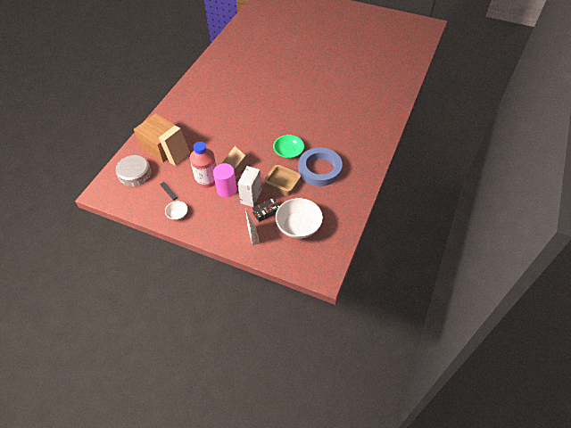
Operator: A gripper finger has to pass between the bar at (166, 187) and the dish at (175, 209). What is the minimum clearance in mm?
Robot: 21
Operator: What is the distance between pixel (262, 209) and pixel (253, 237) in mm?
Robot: 92
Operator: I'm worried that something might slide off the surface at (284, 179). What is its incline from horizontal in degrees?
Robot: 0
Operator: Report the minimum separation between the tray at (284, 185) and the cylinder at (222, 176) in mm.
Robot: 73
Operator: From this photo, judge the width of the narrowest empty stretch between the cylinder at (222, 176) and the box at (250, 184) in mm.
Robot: 26
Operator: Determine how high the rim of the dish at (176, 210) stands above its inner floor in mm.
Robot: 16
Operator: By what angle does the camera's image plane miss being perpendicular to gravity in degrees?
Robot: 36
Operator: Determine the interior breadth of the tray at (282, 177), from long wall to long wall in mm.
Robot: 54
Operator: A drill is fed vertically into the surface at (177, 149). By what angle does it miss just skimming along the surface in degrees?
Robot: 11
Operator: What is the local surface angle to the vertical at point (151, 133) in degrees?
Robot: 89
